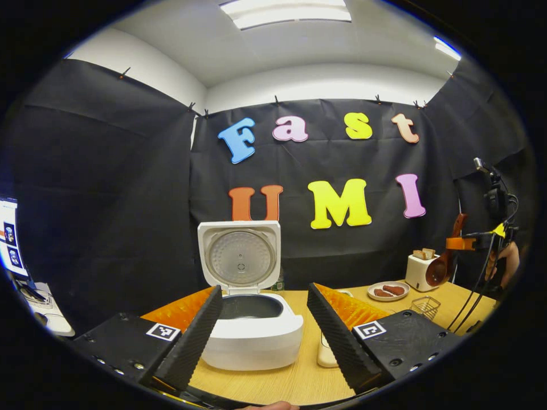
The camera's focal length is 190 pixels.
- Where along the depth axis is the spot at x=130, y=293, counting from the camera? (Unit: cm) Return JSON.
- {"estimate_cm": 56.2}
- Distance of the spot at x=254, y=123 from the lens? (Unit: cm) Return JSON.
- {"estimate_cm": 112.8}
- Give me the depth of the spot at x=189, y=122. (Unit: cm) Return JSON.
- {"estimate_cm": 106.9}
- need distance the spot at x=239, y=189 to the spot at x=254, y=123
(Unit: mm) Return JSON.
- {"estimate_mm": 535}
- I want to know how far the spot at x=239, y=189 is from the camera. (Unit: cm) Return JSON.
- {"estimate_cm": 107.0}
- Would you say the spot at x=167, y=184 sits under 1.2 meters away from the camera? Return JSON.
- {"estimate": true}
